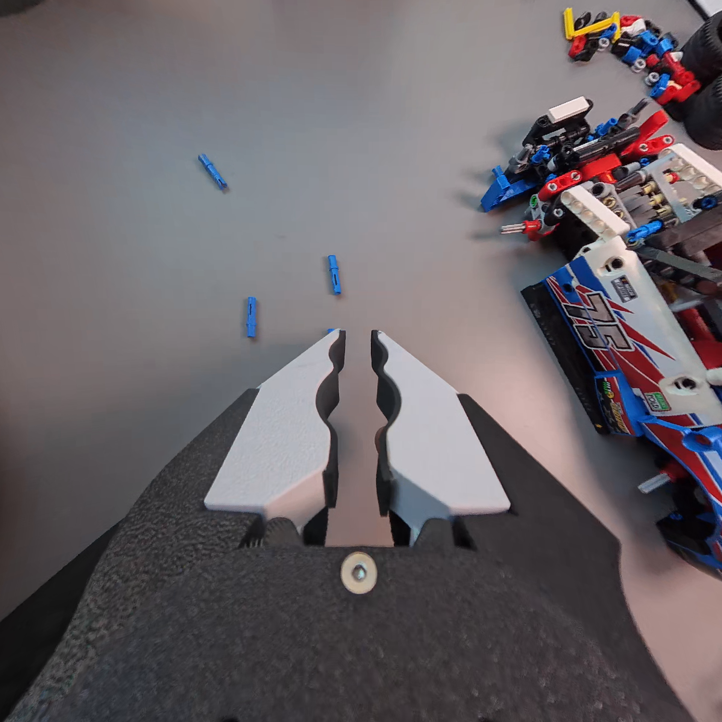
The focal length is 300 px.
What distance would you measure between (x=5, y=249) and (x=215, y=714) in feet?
0.862

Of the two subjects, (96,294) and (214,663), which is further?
(96,294)

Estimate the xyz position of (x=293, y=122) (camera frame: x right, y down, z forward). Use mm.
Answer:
(-44, -158, 200)

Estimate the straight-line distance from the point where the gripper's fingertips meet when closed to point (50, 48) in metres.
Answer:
0.283

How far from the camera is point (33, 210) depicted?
0.601 feet

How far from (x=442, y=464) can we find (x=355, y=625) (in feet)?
0.122

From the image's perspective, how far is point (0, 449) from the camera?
0.535 ft

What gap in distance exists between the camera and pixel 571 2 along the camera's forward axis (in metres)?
0.225

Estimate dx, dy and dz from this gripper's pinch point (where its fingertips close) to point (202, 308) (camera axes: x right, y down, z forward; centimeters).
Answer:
(-9.4, -1.7, 2.7)

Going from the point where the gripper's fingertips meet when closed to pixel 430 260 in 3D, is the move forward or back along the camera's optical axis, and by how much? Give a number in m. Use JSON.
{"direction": "forward", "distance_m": 0.038}

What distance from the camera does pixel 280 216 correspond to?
19.1 cm

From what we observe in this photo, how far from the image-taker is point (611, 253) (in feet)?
0.483

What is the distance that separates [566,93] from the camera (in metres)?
0.213

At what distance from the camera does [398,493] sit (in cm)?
7.2

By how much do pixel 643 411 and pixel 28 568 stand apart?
328 mm

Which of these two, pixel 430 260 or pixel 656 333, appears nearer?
pixel 656 333

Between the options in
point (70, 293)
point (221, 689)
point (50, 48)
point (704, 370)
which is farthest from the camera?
point (50, 48)

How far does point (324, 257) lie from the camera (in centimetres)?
18.8

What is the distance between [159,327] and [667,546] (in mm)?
316

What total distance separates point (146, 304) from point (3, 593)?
0.162 meters

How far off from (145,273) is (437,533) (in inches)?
8.17

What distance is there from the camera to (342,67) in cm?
20.8

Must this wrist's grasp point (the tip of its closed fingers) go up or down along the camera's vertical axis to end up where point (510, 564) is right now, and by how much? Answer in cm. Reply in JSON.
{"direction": "down", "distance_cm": 5.1}

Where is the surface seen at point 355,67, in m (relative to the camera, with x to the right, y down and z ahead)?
(-0.003, -0.202, 0.208)

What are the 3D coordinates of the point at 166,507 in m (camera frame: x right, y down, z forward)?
(-0.040, 0.030, 0.063)

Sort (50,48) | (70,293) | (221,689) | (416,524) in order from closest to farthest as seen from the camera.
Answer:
(221,689)
(416,524)
(70,293)
(50,48)

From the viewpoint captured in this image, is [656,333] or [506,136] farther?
[506,136]
